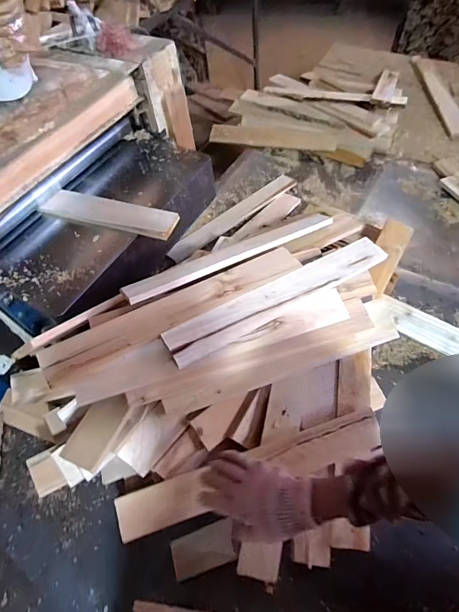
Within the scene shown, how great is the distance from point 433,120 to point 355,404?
111.6cm

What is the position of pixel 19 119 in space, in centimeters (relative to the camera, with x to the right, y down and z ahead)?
(-38.9, -34.6, 65.3)

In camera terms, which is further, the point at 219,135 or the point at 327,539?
the point at 219,135

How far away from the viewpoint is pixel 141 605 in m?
0.561

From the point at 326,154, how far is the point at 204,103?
4.229ft

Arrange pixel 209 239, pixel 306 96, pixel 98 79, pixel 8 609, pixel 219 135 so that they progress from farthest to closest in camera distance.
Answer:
pixel 219 135 > pixel 306 96 > pixel 209 239 > pixel 98 79 > pixel 8 609

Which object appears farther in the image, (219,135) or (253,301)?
(219,135)

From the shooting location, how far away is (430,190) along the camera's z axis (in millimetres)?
1102

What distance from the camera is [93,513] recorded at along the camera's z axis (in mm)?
695

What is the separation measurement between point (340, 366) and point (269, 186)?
2.330ft

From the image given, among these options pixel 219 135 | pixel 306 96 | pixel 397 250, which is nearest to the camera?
pixel 397 250

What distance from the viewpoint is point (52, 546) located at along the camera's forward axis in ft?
2.201

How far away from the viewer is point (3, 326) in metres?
0.739

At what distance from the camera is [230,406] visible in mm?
672

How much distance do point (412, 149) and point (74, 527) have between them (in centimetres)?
143.6

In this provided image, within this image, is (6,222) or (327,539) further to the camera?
(6,222)

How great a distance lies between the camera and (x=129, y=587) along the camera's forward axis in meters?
0.591

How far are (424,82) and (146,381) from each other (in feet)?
4.961

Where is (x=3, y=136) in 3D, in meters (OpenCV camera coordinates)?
(-0.410, -0.307, 0.639)

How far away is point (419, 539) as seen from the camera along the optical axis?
2.013ft

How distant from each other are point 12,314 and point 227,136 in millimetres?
1026

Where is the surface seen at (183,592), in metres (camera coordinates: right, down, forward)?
(-0.079, 0.495, 0.608)

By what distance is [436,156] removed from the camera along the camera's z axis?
3.818 feet
